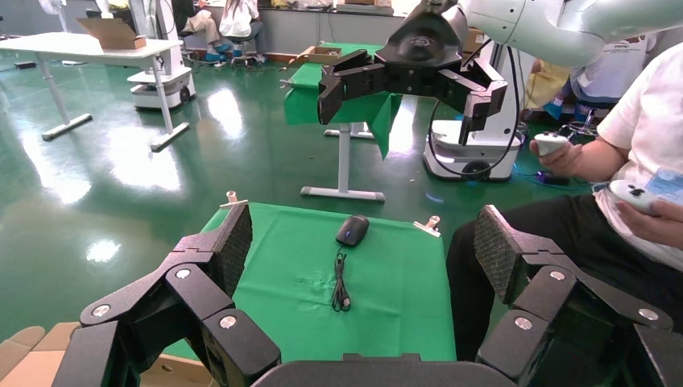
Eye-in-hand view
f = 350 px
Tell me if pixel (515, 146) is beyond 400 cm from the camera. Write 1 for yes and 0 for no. 0
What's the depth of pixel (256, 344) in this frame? 8 cm.
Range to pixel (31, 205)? 204 cm.
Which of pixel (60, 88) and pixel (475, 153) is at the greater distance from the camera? Pixel (60, 88).
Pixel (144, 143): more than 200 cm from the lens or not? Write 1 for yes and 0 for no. 1
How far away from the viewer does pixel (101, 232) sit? 188 cm.
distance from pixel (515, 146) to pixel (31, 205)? 307 cm.
